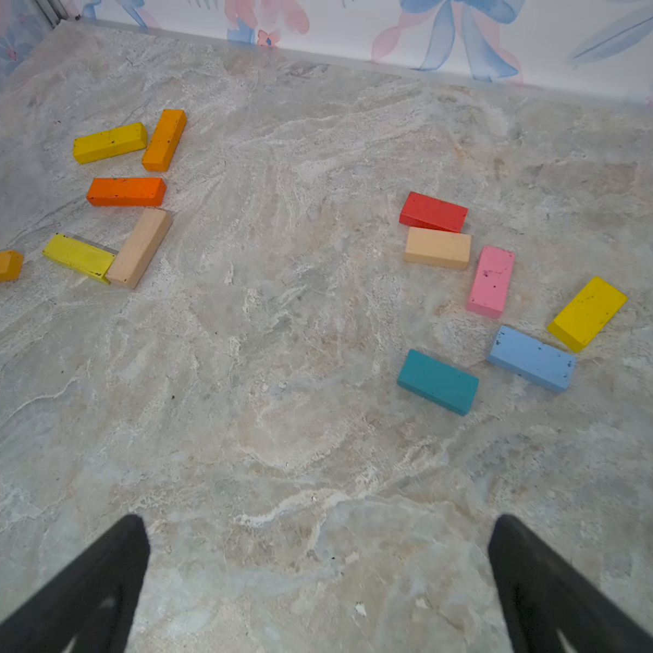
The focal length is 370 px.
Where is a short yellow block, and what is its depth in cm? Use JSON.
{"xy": [601, 300], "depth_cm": 31.4}
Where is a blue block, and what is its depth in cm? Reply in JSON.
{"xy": [437, 382], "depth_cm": 30.4}
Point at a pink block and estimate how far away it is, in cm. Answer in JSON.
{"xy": [488, 295], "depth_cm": 32.8}
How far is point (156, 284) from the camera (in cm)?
38.6
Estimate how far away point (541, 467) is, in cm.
28.3
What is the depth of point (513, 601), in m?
0.085
